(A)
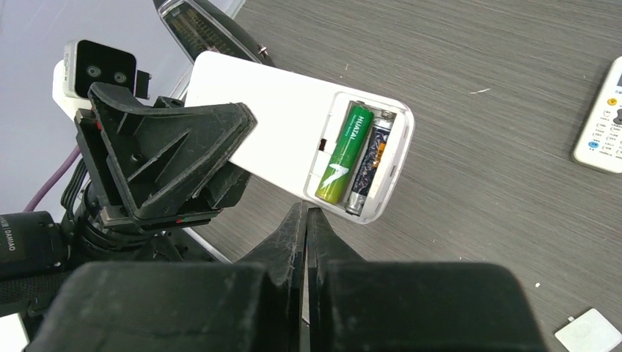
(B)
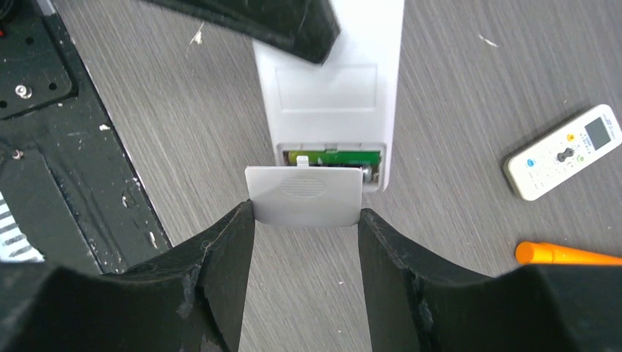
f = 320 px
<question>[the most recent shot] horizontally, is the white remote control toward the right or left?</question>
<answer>right</answer>
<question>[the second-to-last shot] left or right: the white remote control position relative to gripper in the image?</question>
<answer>right</answer>
